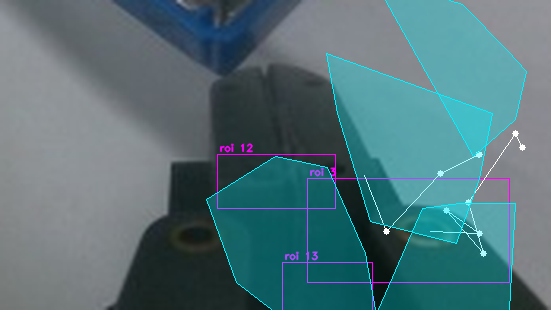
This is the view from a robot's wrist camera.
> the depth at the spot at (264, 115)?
3.5 inches
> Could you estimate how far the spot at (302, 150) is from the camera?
3.2 inches
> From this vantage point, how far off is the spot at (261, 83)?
4.2 inches
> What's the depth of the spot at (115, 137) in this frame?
4.6 inches
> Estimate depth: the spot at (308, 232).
3.1 inches
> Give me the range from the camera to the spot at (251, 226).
3.1 inches
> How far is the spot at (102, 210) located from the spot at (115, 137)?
0.5 inches
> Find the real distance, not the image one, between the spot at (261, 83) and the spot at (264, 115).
0.7 inches
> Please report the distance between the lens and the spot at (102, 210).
4.5 inches
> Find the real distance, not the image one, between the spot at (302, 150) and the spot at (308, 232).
0.4 inches
